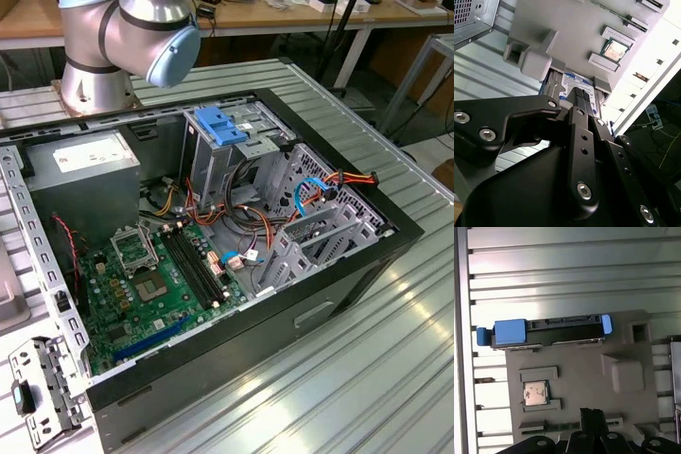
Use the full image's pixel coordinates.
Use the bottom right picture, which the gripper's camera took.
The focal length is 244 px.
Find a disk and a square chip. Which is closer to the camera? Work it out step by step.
Disk: at (558, 325), depth ≈ 21.5 cm
Square chip: at (535, 393), depth ≈ 34.8 cm
Depths: 21.5 < 34.8
Closer to the camera: disk
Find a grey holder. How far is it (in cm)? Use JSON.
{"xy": [581, 366], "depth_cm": 36.0}
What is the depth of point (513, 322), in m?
0.21
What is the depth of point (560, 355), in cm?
36.0
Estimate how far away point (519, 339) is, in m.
0.21
